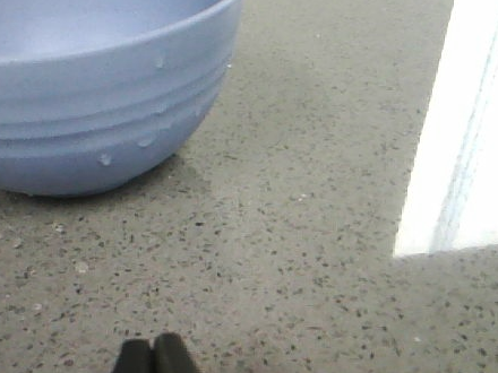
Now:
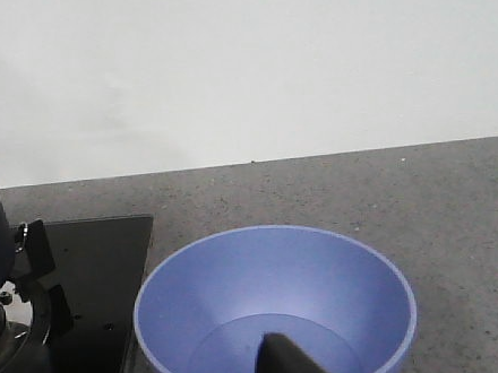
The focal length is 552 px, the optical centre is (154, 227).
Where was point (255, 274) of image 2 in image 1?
[58, 28]
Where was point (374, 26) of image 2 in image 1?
out of view
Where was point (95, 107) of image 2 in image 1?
out of view
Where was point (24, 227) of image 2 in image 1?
out of view
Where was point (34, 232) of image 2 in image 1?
out of view
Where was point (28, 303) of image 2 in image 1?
out of view
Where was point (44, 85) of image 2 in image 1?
out of view
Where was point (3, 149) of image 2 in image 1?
out of view
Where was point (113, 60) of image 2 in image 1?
out of view
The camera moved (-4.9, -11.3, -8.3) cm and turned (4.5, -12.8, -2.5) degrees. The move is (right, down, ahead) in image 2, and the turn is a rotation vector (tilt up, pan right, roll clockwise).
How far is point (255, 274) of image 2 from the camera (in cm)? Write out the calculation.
In image 1: (58, 28)
Lens distortion: small
Without the rotation = (58, 28) rotated by (-4.5, 12.8, 2.5) degrees = (191, 77)
Disparity in y = 77 − 274 = -197 px
Pixels from centre = 77 − 227 = -150 px
Depth = (focal length × move down − pixels from centre × move ahead) / disparity = (552 × (-11.3) − (-150) × (-8.3)) / (-197) = (-6237.6 − 1245) / (-197) = -7482.6 / (-197) = 38.0 cm
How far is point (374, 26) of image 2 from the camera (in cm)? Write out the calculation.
In image 1: out of view, so can't triangulate
Estimated depth ≈ 54.3 cm
